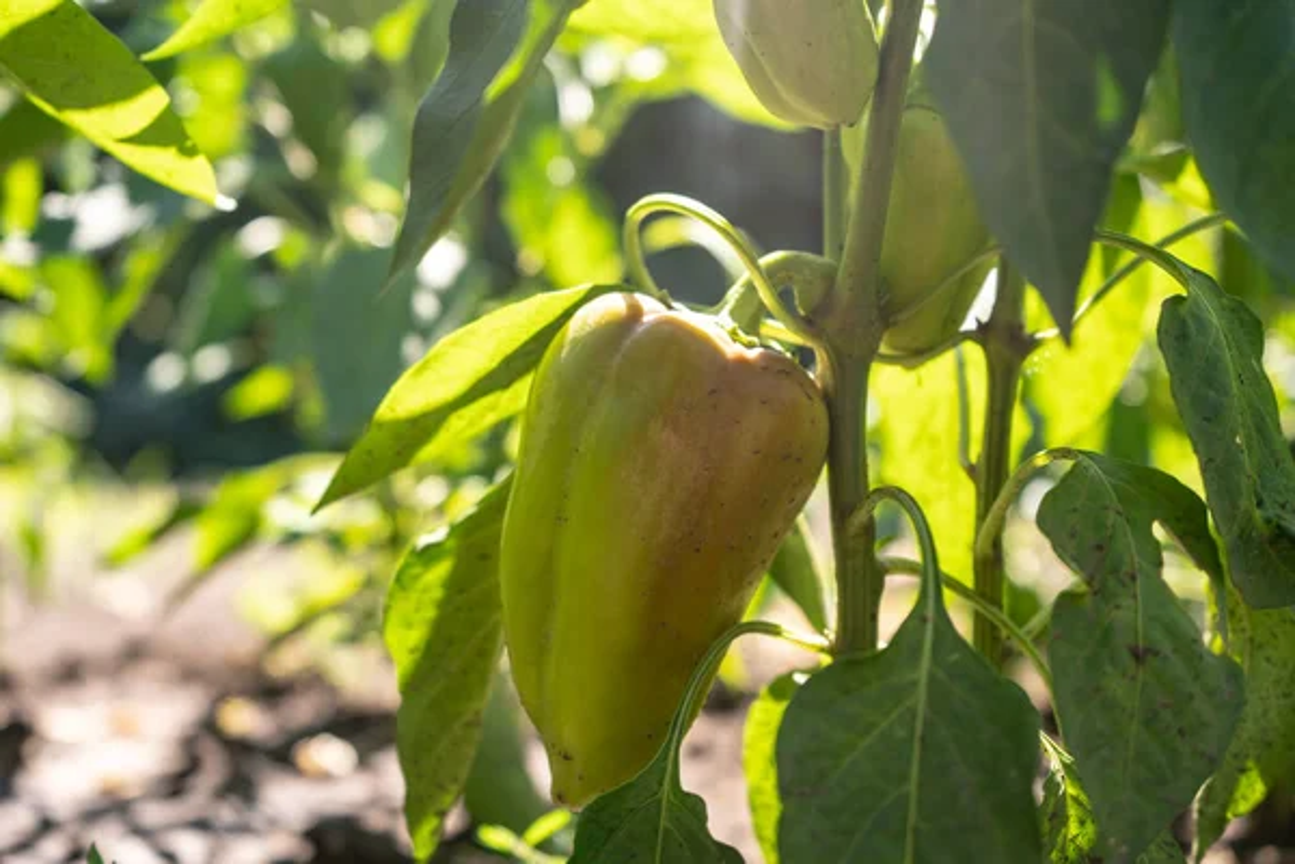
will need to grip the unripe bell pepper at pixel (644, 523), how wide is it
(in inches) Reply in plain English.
The unripe bell pepper at pixel (644, 523) has a width of 2.3 in.
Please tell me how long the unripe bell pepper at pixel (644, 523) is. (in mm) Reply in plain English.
The true length of the unripe bell pepper at pixel (644, 523), not its pixel size, is 113 mm.
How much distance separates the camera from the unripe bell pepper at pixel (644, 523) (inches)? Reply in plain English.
The unripe bell pepper at pixel (644, 523) is at a depth of 20.6 in.
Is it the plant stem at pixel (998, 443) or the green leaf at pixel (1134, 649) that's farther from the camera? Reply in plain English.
Ranking the plant stem at pixel (998, 443) and the green leaf at pixel (1134, 649) by depth, the farther comes out as the plant stem.
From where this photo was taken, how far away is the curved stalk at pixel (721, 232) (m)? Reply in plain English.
The distance between the lens and the curved stalk at pixel (721, 232) is 0.538 m.
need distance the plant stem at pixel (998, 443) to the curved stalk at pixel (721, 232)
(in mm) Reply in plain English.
The distance separating the plant stem at pixel (998, 443) and the curved stalk at pixel (721, 232) is roughly 111 mm.
